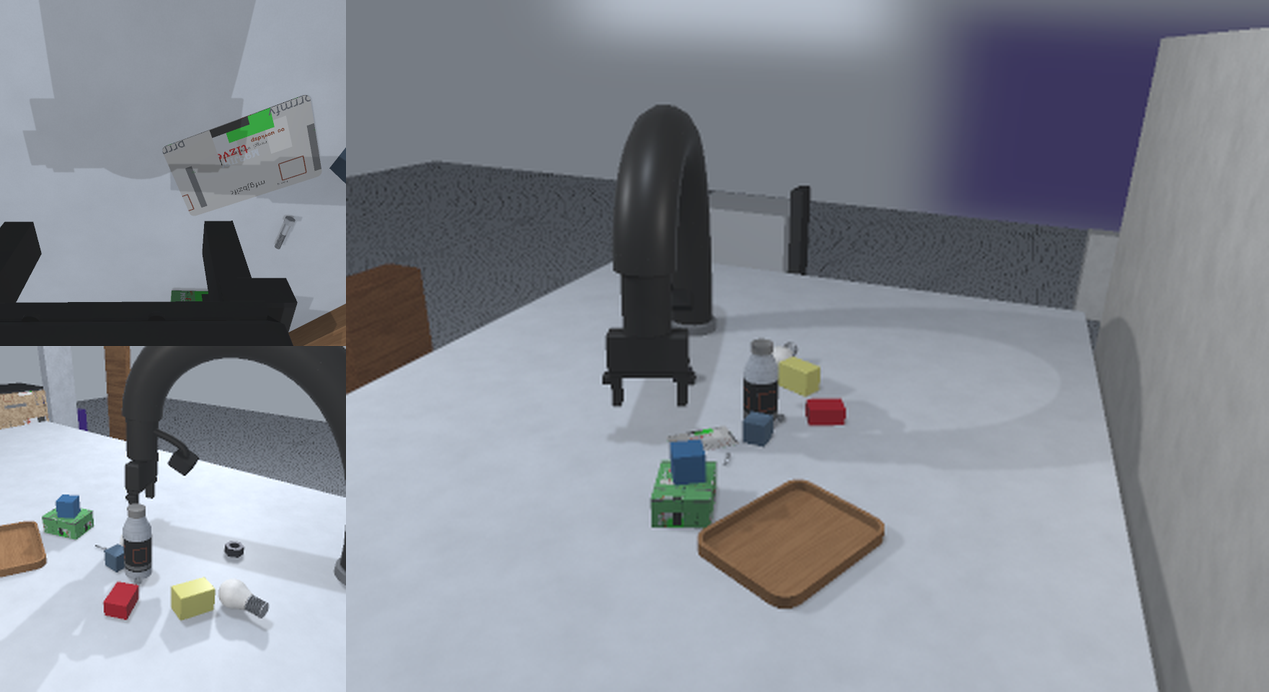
If you stretched a string from the bolt at (285, 230) straight to point (269, 157), how long would it be in centimetres?
5.6
Less than 15 cm from the camera: is that where the bolt at (285, 230) is? (Y/N)
N
distance from camera to point (269, 157) in centimetres?
17.6
Please estimate how far the card at (246, 156) lies from point (184, 239). In centimetres, please.
7.4
What depth would a depth sensor at the camera report for point (120, 298) in centimetres?
23.4
What distance is the card at (246, 156) from the camera at in centimetres?
17.5
